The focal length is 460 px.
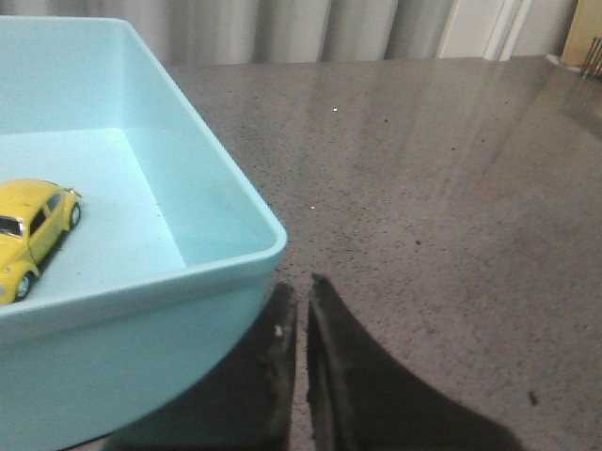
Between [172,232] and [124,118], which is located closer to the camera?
[172,232]

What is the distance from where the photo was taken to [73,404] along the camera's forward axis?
0.182 meters

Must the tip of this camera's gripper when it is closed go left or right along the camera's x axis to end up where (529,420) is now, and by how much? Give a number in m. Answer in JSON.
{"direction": "right", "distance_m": 0.128}

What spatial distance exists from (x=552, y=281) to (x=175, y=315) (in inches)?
12.37

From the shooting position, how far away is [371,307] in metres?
0.310

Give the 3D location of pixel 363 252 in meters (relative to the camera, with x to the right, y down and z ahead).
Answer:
(0.048, 0.035, 0.357)

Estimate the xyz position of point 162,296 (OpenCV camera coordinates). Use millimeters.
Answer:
(-49, 32, 164)

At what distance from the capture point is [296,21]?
26.18 inches

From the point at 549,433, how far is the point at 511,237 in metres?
0.188

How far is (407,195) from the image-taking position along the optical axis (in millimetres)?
437

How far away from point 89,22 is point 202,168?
0.203 meters

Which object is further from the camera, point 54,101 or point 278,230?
point 54,101

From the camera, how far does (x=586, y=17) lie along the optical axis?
816mm

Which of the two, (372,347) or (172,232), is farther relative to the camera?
(172,232)

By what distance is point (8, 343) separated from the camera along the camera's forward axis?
145 millimetres

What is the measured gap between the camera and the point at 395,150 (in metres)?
0.509

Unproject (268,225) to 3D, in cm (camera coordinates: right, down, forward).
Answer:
(-1.4, 0.8, 19.7)

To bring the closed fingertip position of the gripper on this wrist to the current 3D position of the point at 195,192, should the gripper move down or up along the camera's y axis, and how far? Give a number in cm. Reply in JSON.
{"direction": "up", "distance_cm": 4.2}

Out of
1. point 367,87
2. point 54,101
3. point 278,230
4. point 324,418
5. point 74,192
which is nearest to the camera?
point 324,418

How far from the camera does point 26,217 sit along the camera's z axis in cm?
26.6

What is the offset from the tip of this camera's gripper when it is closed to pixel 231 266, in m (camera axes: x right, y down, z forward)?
(-0.026, -0.011, 0.056)

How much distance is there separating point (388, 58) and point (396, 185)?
41.5cm

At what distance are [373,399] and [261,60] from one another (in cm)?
66.4

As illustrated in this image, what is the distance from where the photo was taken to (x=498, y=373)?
0.935 feet

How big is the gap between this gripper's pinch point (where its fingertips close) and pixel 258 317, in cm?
2.7

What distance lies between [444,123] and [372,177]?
0.202 m

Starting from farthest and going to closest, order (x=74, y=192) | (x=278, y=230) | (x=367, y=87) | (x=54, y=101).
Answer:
(x=367, y=87) > (x=54, y=101) > (x=74, y=192) > (x=278, y=230)
